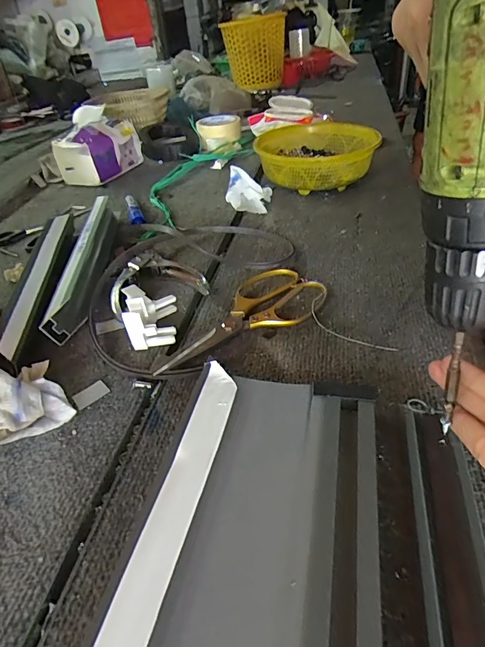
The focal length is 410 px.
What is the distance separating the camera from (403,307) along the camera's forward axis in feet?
1.347

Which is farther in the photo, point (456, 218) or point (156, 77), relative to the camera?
point (156, 77)

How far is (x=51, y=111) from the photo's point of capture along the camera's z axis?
83.09 inches

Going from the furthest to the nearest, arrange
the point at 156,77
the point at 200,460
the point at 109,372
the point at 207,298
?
the point at 156,77
the point at 207,298
the point at 109,372
the point at 200,460

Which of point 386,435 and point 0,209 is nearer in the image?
point 386,435

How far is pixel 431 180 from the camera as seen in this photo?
0.182 metres

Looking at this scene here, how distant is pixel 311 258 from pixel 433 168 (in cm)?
31.9

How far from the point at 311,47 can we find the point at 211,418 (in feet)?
5.608

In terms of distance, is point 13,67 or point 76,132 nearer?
point 76,132

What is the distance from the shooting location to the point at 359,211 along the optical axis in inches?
23.41

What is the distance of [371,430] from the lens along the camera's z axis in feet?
0.893

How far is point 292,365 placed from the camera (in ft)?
1.170

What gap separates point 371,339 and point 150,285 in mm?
246

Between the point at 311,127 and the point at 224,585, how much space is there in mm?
731

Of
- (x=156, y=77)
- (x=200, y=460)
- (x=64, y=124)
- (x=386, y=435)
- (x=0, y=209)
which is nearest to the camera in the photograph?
(x=200, y=460)

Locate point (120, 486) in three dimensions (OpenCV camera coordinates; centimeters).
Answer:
(-8.2, 11.0, 27.6)

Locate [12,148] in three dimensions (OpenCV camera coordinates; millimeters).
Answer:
(-978, -744, 1749)

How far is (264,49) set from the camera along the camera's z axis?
4.281 feet

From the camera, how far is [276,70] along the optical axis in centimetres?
136.2

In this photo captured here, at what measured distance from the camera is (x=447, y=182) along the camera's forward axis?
176 millimetres

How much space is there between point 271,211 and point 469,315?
0.449 m

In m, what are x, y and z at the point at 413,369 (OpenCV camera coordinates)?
(0.144, 0.039, 0.345)

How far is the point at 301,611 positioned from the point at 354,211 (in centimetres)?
52.1
